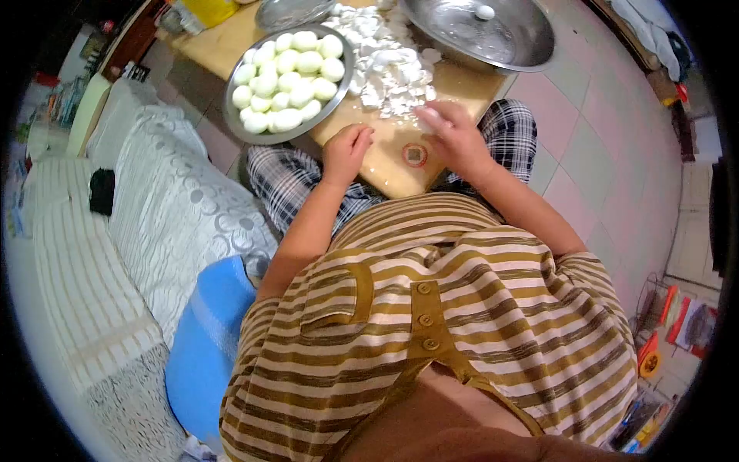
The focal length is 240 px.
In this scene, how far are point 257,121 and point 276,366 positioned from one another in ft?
1.317

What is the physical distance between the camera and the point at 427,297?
8.07 inches

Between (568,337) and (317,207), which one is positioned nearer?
(568,337)

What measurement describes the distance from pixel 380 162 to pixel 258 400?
41.2 centimetres

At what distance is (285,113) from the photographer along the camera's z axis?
38.7 centimetres

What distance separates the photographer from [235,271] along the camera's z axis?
501 millimetres

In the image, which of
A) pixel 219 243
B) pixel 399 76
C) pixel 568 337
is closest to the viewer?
pixel 568 337

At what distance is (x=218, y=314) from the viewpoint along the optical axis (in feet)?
1.274

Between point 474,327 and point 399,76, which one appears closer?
point 474,327

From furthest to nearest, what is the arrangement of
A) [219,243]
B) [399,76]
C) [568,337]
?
[219,243]
[399,76]
[568,337]

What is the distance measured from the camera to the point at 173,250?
548 millimetres

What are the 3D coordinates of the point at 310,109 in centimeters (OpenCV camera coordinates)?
(-10.1, -19.6, 39.0)

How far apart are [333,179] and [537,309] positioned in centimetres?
34.7

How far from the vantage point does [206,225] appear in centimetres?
53.2

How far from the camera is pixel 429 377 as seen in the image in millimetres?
138

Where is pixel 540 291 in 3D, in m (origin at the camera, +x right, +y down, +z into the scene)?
(0.168, 0.071, 0.176)

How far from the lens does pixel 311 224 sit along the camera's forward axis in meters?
0.385

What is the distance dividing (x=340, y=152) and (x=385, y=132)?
0.113m

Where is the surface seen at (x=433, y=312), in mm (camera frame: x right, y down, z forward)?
(58, 83, 191)

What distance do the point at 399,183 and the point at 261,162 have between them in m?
0.261

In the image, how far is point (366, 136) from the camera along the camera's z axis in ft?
1.292

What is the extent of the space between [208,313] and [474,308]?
489 mm
